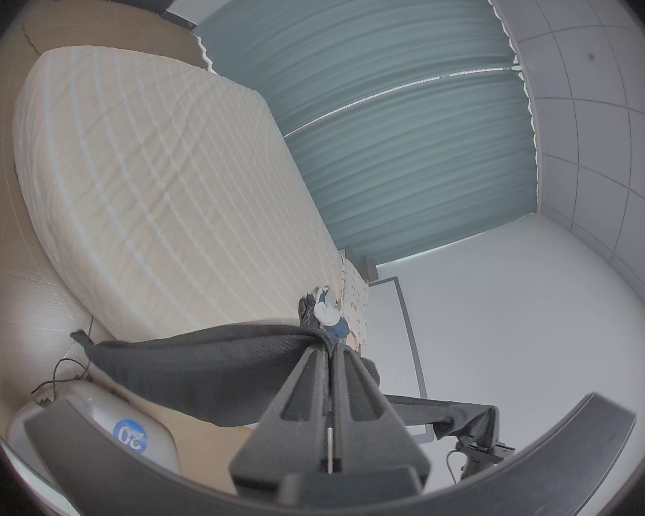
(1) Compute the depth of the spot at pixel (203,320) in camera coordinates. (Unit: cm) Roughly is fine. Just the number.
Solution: 41
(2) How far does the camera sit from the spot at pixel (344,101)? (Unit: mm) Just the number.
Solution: 1314
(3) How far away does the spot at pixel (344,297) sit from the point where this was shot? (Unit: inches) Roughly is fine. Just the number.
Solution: 55
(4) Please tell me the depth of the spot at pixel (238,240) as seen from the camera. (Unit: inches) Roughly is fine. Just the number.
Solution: 24
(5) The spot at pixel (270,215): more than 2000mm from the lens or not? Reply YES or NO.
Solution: NO
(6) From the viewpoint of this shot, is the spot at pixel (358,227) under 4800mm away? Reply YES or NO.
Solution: YES
